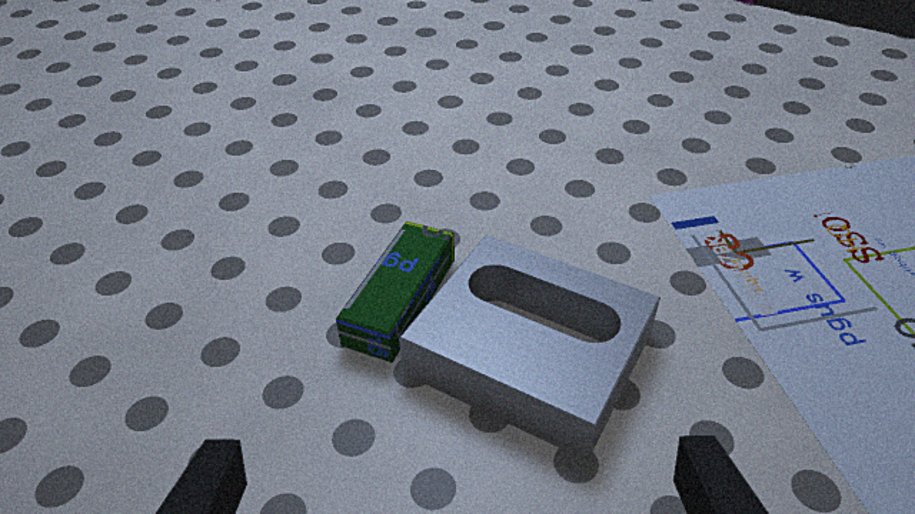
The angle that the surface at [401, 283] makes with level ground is 0°.
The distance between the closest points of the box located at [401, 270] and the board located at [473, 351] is 0.5 centimeters.
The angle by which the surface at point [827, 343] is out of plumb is 90°.
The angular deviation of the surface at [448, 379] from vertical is 0°.
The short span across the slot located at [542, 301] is 1.9 centimeters.
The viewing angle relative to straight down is 47°.
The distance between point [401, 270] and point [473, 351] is 4.7 centimeters.
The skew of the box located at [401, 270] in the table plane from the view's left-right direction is 68°.
